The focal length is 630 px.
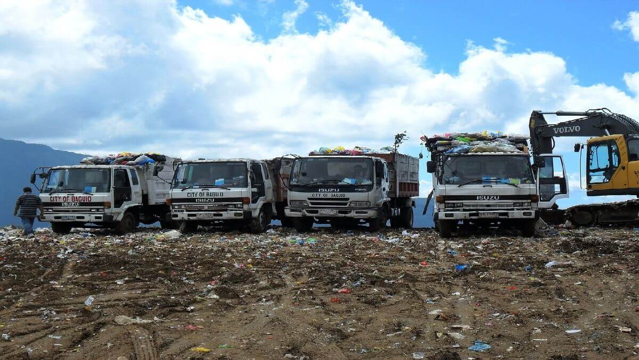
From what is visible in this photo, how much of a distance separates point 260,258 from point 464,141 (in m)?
7.31

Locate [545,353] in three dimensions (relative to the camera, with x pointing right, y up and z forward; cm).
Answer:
(186, -143, 520)

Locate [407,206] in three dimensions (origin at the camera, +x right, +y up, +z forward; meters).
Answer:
(2.88, -0.85, 20.56)

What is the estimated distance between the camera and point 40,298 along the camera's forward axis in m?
7.78

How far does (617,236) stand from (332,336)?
11.3m

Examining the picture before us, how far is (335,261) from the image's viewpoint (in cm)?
1112

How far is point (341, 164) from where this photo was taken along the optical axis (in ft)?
54.4

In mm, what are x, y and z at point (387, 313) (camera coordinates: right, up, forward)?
(732, -1429, 6738)

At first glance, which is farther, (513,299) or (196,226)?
(196,226)

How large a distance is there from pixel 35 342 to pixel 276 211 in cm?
1377

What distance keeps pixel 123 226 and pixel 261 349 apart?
44.6 ft

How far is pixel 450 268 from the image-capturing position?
10031mm

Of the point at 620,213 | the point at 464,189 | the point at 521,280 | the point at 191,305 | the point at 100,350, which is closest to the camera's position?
the point at 100,350

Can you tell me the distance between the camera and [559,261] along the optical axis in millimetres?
10508

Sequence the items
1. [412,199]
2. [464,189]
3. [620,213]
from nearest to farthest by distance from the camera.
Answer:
[464,189] → [620,213] → [412,199]

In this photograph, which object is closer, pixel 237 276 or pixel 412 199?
pixel 237 276

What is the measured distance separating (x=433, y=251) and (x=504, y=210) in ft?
9.00

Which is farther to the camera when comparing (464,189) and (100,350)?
(464,189)

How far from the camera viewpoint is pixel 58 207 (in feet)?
57.3

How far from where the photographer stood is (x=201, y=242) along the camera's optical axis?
48.5ft

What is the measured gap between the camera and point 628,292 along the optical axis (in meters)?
7.82

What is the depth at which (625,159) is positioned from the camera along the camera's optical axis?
55.8 ft

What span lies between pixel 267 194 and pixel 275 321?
39.0ft
